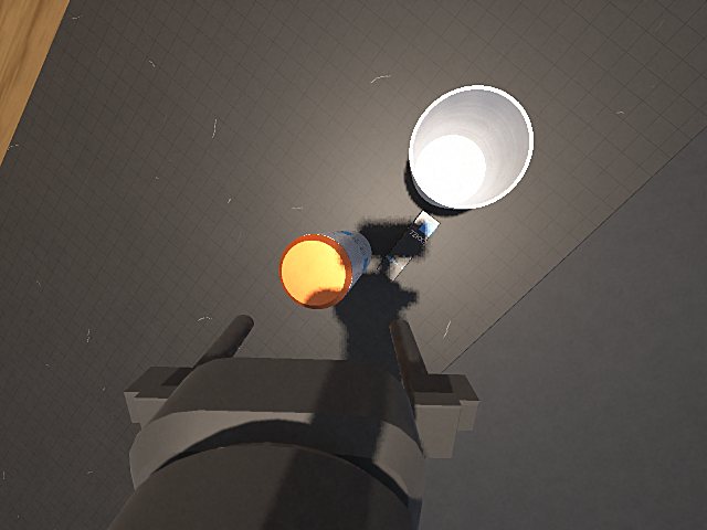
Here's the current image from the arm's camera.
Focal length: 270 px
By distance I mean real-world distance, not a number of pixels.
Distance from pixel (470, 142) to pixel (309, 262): 21.0 centimeters
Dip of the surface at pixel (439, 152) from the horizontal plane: 0°
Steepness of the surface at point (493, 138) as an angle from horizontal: 85°
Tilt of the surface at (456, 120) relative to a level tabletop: 85°
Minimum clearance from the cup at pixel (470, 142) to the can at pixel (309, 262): 6.8 centimeters
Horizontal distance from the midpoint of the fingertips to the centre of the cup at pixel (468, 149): 13.7 centimeters
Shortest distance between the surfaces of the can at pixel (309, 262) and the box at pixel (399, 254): 1.0 centimeters
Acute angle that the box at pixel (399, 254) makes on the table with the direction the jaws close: 55°
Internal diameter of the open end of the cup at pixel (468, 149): 8.1 centimeters
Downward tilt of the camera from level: 77°
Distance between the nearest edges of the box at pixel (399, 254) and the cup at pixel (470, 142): 0.9 centimeters
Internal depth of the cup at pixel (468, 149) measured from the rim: 8.2 centimeters
